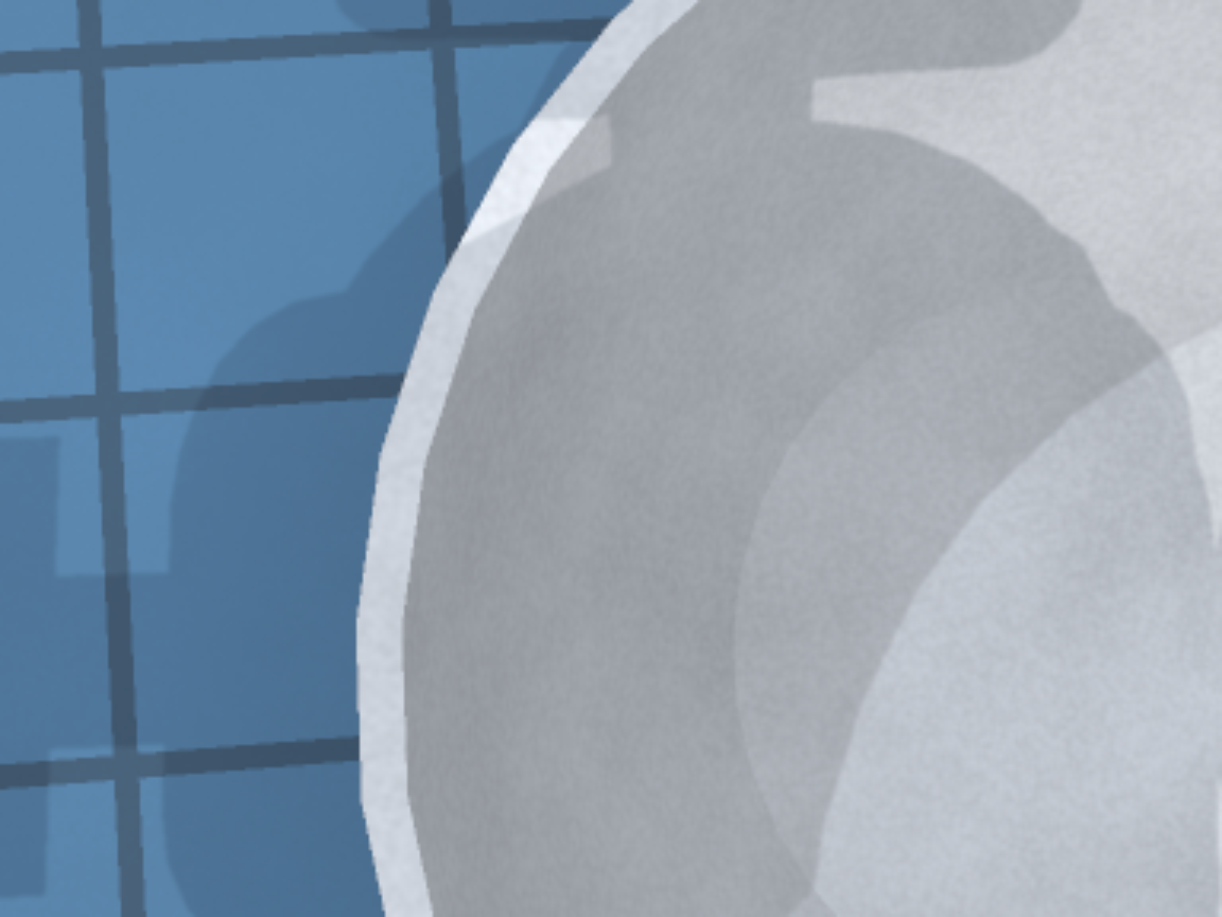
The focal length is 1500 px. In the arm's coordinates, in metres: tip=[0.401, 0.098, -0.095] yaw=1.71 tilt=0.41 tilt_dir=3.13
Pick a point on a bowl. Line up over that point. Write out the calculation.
Bowl: pixel (1004, 517)
Going straight down, the gripper lands at: (589, 846)
Error right in the image ≈ 0.039 m
Error up in the image ≈ 0.028 m
Image right, in the arm's axes = (cos(yaw), sin(yaw)) = (cos(1.71), sin(1.71)) = (-0.139, 0.990)
Image up, in the arm's axes = (-sin(yaw), cos(yaw)) = (-0.990, -0.139)
Move = error right * image right + error up * image up = 0.039 * (-0.139, 0.990) + 0.028 * (-0.990, -0.139) = (-0.033, 0.035) m
Target = tip + move = (0.401, 0.098) + (-0.033, 0.035) = (0.368, 0.133) m
Length of the move = sqrt((-0.033)^2 + 0.035^2) = 0.048 m
Lined up already (within 0.02 m)? 0.048 >= 0.02, so no
